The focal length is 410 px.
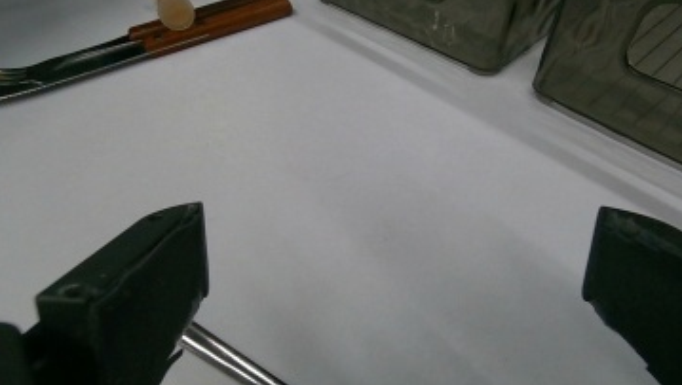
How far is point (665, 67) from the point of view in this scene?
15.4cm

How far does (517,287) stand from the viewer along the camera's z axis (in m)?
0.142

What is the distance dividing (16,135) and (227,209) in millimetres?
138

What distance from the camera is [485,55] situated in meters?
0.213

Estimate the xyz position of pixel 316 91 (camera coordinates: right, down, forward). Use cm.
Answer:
(-1.3, -5.4, 22.3)

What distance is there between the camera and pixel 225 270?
0.516 ft

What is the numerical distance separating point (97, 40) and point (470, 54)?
0.801 ft

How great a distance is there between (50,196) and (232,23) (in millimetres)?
147

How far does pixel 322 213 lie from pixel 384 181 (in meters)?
0.031

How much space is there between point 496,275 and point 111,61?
0.815ft

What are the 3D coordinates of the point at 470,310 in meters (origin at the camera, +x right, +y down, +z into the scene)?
(0.044, 0.040, 0.139)

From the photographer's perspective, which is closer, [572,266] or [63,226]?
[572,266]

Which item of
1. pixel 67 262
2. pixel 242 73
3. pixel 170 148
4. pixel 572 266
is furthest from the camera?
pixel 242 73

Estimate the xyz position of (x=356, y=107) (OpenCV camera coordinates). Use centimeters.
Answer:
(0.8, -4.4, 21.2)

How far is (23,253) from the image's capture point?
0.171 m

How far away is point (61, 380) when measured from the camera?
5.7 centimetres

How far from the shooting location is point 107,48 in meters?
0.260

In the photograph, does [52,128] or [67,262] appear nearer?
[67,262]

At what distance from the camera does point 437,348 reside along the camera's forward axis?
0.132 meters

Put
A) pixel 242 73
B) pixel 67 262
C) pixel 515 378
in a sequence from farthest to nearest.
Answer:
pixel 242 73, pixel 67 262, pixel 515 378

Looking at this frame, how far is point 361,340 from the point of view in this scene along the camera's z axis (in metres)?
0.136

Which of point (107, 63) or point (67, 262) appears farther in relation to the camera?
point (107, 63)
